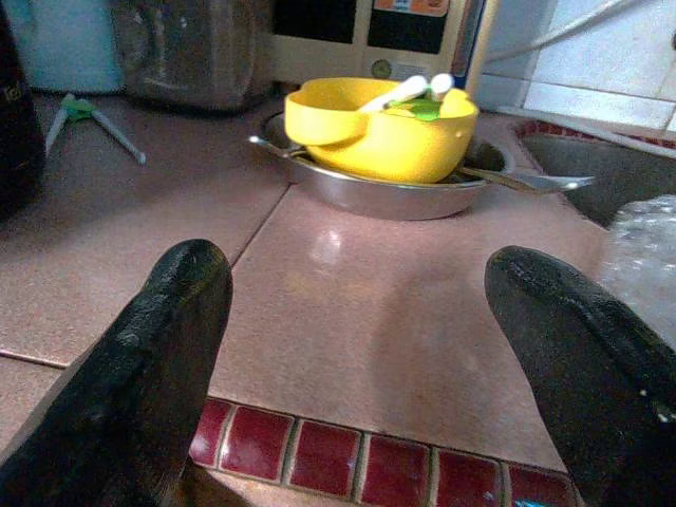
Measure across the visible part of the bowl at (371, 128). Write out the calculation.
True size ≈ 10.7 cm
Edges: (285, 117), (469, 141)
Size in pixels = √((469 - 285)² + (141 - 117)²) = 186 px
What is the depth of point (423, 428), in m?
0.135
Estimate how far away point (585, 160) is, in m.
0.518
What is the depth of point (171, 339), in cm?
6.5
